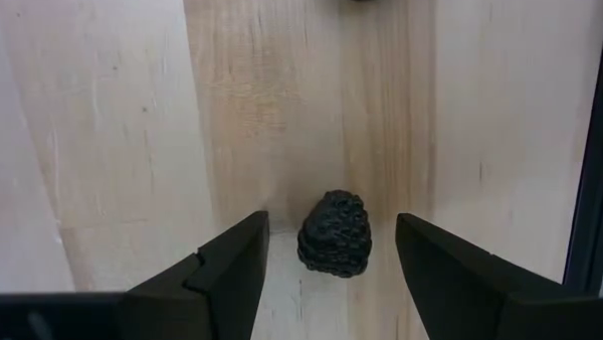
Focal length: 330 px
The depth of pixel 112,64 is 4 in.
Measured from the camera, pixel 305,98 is 5 in away.
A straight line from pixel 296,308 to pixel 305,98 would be 4 in long.
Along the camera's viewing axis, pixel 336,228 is 5 in out.
